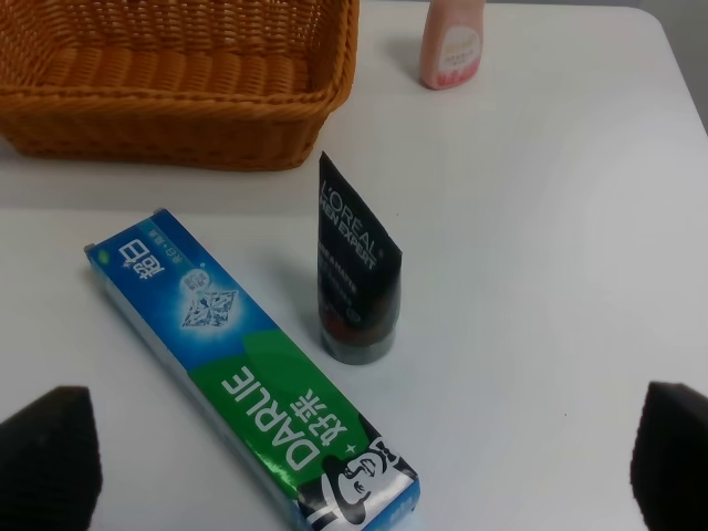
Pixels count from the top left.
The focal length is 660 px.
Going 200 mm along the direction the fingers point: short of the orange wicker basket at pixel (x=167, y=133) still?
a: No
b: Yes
b

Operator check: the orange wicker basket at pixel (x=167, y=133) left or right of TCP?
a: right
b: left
b

